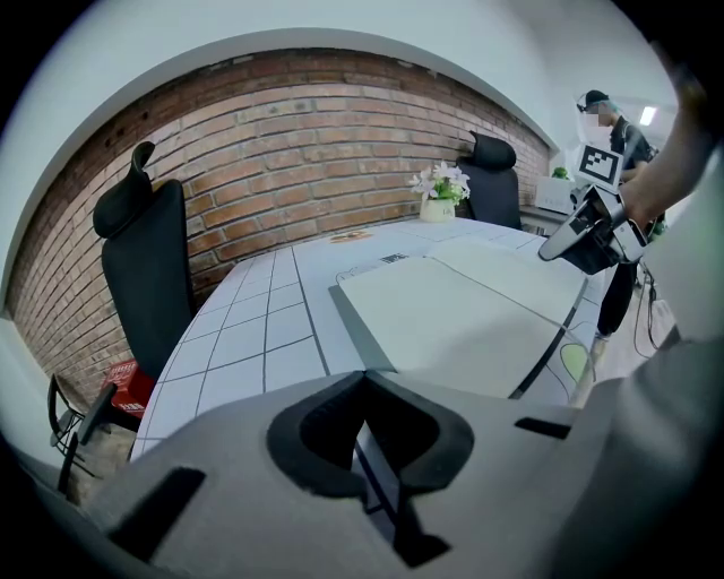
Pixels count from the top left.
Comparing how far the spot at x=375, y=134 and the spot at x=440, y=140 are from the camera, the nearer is the spot at x=375, y=134.
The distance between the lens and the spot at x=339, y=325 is 161 mm.
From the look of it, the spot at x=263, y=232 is 502 mm from the camera.
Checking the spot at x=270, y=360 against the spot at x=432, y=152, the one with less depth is the spot at x=270, y=360.
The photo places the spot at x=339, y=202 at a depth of 558 mm.
